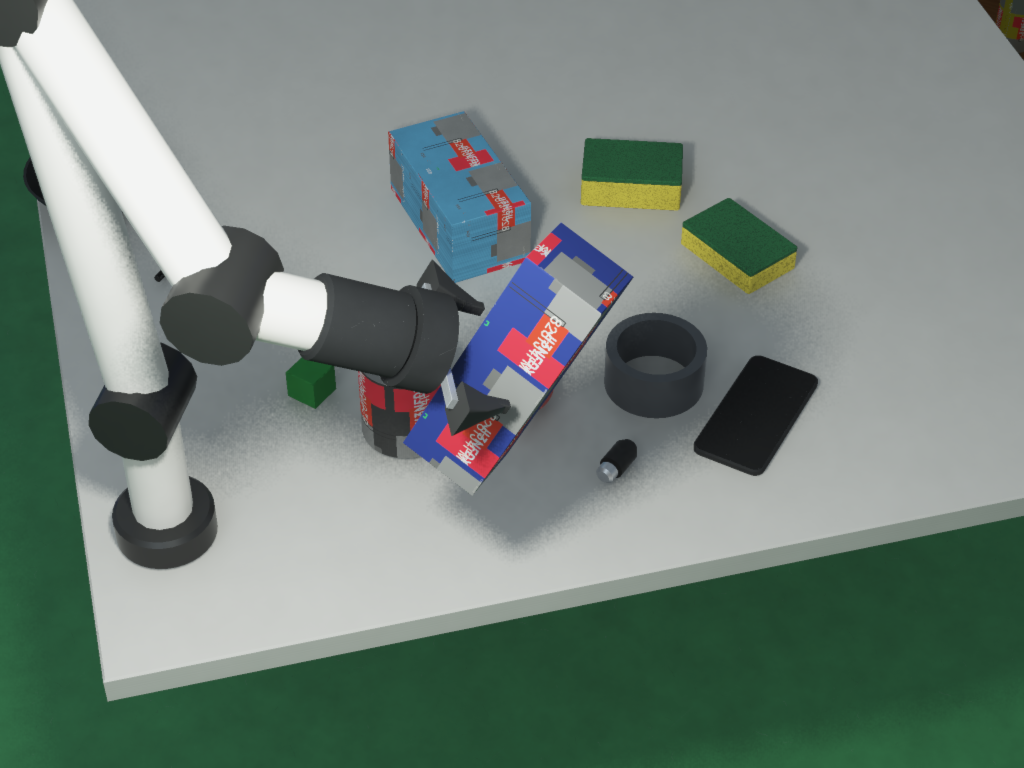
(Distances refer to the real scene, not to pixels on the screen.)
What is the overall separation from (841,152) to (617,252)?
1.002 feet

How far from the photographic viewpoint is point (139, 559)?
171.5 centimetres

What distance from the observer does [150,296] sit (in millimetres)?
1980

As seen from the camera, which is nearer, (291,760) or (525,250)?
(525,250)

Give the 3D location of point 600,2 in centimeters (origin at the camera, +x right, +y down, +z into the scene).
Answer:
(10.7, -46.1, 236.2)

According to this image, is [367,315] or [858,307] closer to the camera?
[367,315]

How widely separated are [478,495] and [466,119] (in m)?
0.472

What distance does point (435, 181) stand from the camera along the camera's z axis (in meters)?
1.990

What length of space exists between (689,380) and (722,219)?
255 millimetres

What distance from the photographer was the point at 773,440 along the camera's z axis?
1827 millimetres

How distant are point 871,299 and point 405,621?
617 millimetres

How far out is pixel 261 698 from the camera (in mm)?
2442

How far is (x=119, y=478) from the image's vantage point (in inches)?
70.91

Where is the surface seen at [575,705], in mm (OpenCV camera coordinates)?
(79, 401, 2436)

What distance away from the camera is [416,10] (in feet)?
7.705

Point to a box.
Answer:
(459, 196)

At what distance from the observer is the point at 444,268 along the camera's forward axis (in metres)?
2.007

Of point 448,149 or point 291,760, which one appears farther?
point 291,760

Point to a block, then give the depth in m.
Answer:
(310,382), 1.845 m
